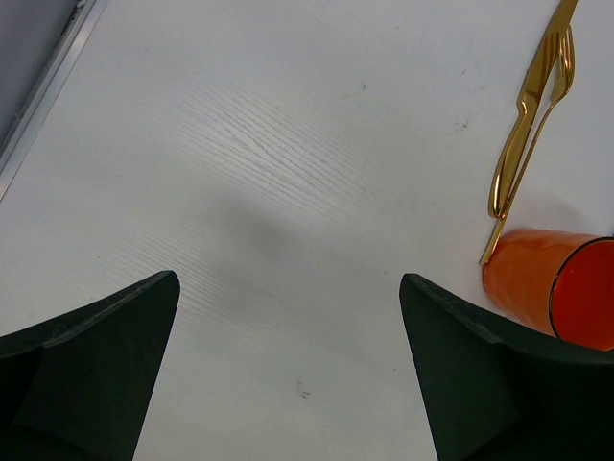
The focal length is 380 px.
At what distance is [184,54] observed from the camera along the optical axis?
0.28 meters

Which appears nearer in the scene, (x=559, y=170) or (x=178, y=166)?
(x=178, y=166)

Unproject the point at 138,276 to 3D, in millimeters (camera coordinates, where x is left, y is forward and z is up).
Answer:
(131, 298, -32)

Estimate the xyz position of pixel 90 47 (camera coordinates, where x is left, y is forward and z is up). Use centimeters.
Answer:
(15.6, 27.2, 13.9)

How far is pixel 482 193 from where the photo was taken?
1.093ft

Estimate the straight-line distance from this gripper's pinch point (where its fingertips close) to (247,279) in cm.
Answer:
16.9

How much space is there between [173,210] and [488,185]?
27.2 cm

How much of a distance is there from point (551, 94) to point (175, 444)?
451 millimetres

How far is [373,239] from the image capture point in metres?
0.32

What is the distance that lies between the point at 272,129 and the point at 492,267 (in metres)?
0.23

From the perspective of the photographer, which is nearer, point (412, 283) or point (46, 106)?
point (412, 283)

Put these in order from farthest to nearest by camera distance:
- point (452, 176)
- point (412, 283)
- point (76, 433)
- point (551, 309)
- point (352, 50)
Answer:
point (452, 176), point (352, 50), point (551, 309), point (412, 283), point (76, 433)

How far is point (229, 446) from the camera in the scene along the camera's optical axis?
329 millimetres

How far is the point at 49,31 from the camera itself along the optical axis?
26.7 centimetres

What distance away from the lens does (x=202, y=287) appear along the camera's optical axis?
0.31 m

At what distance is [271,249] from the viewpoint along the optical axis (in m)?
0.31

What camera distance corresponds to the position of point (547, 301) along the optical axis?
26.6 cm

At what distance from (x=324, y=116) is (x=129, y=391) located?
0.825 ft

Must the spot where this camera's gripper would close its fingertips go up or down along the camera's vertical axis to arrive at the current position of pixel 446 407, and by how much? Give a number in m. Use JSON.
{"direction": "down", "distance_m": 0.030}

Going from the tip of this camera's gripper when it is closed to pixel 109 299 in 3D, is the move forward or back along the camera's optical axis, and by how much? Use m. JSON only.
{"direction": "back", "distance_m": 0.040}

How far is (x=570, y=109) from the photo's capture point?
33.5 cm

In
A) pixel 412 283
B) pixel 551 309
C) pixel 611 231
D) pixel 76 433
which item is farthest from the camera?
pixel 611 231

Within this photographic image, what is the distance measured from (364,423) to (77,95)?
0.36 meters

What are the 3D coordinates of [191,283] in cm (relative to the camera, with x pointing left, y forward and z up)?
(9.1, 30.6, -3.8)

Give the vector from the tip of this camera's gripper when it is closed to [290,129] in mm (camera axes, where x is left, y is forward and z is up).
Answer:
(5, 152, 103)

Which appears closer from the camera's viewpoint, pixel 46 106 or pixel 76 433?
pixel 76 433

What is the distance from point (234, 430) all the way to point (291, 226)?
0.19 meters
